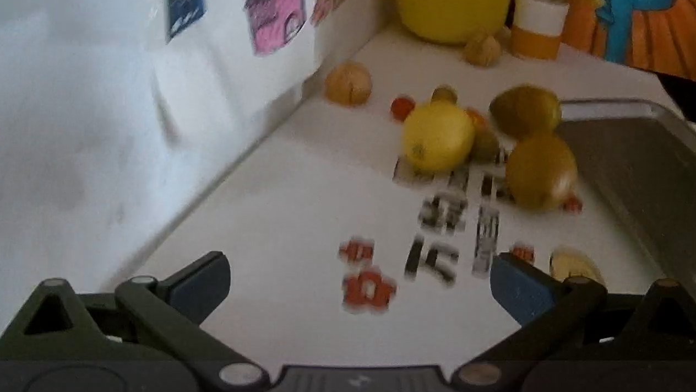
Input: If the metal tray near [667, 186] were shoved to the left across the picture, would it head toward the edge or the middle?
Output: The middle.
Input: Say someone nudges the small olive-brown round fruit near [542, 165] straight toward the middle of the picture. Would it slide right or left?
Output: Left.
